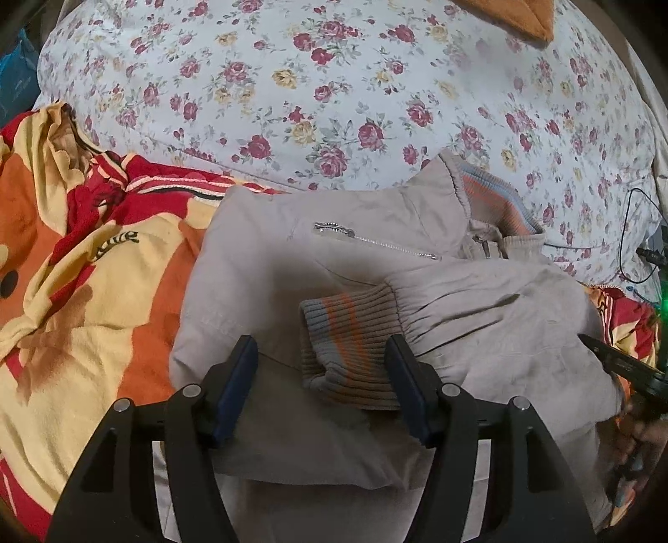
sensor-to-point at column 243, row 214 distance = 17.0 centimeters
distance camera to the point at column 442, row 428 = 6.1 centimeters
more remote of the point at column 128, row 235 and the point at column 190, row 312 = the point at column 128, row 235
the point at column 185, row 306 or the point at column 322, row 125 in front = the point at column 185, row 306
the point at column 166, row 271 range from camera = 15.7 centimeters
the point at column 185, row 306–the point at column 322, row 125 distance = 19.7 centimeters
